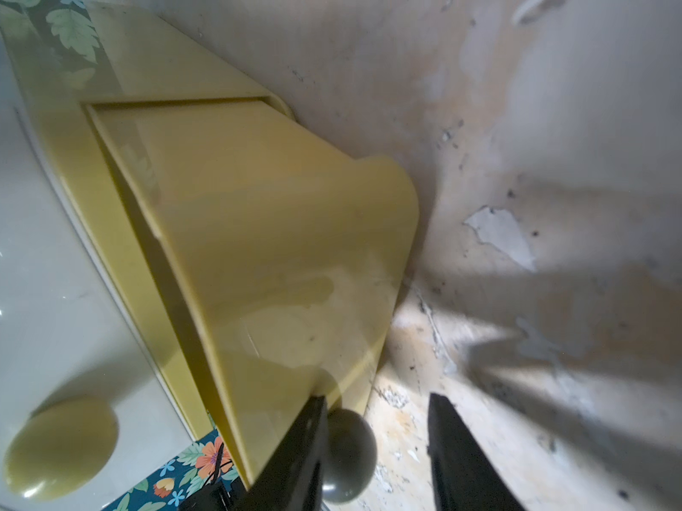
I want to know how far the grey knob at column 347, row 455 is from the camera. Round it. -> approx. 10 cm
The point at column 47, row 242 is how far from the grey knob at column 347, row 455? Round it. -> approx. 11 cm
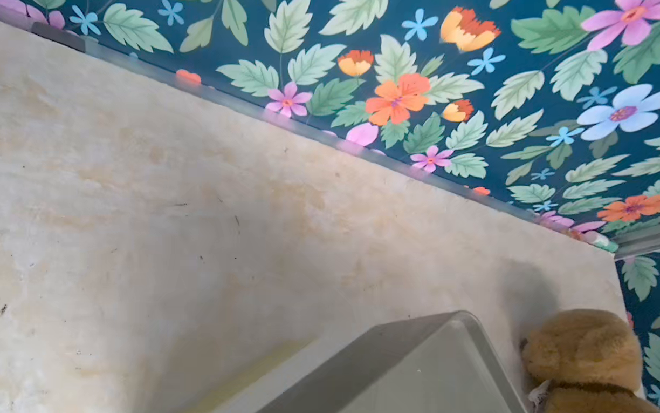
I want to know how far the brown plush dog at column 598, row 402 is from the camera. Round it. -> approx. 49 cm
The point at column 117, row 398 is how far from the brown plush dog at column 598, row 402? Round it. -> approx. 55 cm
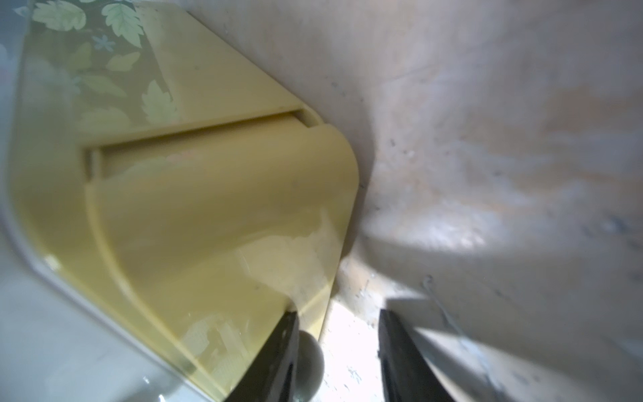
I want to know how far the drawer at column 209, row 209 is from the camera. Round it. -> approx. 5 cm
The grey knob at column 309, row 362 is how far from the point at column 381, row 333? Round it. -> approx. 3 cm
